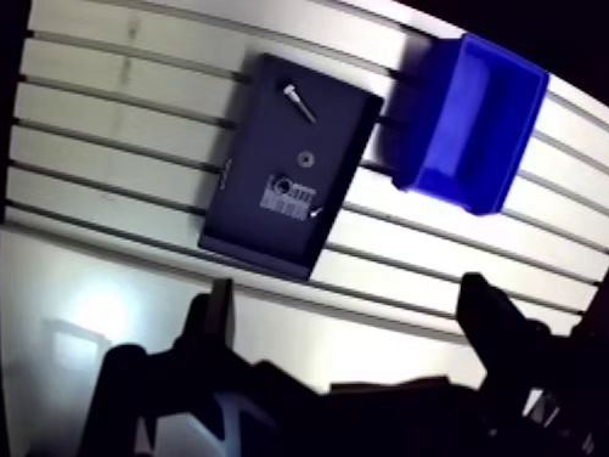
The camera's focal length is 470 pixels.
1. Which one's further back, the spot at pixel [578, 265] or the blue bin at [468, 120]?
the spot at pixel [578, 265]
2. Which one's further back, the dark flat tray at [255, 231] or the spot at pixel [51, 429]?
the spot at pixel [51, 429]
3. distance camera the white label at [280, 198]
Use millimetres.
about 489 mm
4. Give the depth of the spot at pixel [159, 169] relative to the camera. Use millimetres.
about 474 mm
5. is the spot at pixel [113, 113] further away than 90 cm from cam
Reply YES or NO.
NO
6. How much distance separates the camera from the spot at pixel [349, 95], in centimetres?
about 45.6 cm
